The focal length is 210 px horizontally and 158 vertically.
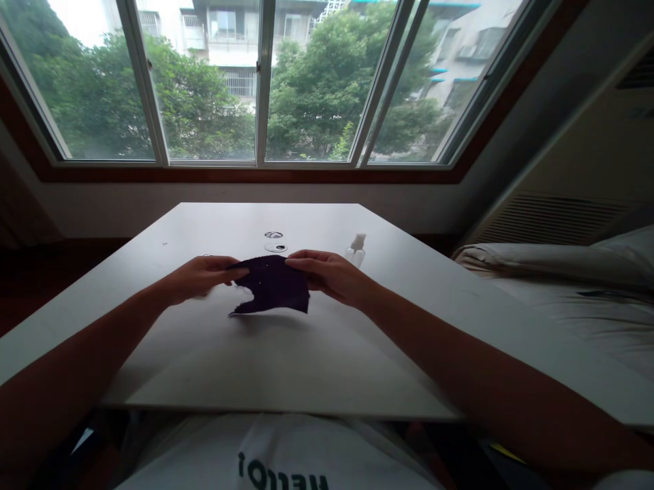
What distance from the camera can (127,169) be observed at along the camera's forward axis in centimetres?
125.5

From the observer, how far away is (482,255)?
5.166 feet

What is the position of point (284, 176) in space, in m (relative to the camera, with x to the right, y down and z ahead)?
(-0.357, -0.796, 1.857)

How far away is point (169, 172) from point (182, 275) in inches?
68.41

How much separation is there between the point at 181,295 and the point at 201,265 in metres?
0.062

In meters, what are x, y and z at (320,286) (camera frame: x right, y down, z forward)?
(-0.010, 0.077, 0.314)

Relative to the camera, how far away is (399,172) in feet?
6.498

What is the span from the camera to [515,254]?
5.315 ft

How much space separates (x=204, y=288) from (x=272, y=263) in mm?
110

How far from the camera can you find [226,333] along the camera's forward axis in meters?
0.305

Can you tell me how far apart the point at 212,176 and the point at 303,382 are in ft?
6.386

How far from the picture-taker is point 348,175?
6.489 feet

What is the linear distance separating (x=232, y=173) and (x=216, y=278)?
175.8cm

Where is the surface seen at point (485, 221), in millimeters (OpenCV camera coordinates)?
(1217, -262, 2330)

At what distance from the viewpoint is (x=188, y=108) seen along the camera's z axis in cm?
494.9

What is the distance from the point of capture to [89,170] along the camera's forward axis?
3.695 feet

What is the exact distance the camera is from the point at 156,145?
1.125m
